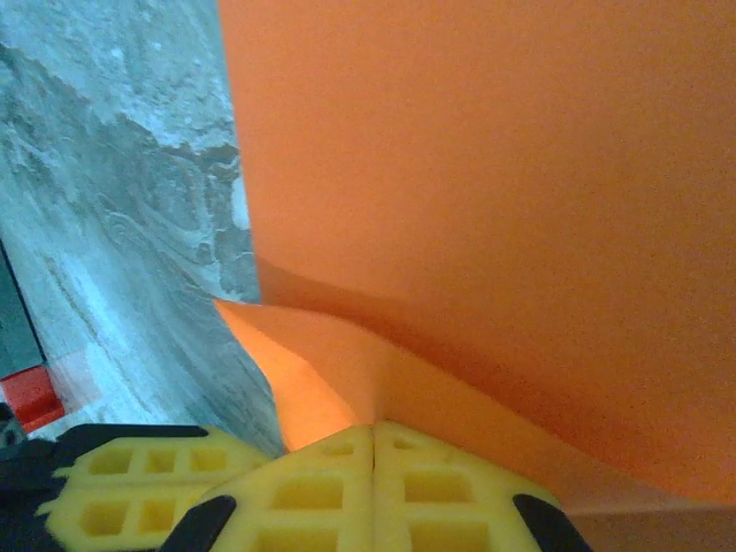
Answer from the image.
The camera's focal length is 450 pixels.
What's the range from the camera to the sheet near (483,207) (inches)? Answer in a sentence.
=> That's 2.6 inches.
The spot at pixel (415,219) or the spot at pixel (45,453): which one is nearer the camera? Answer in a sentence.
=> The spot at pixel (415,219) is the nearer one.
Find out if the spot at pixel (610,514) is farther than 4 inches from the camera
Return a boolean.
=> false
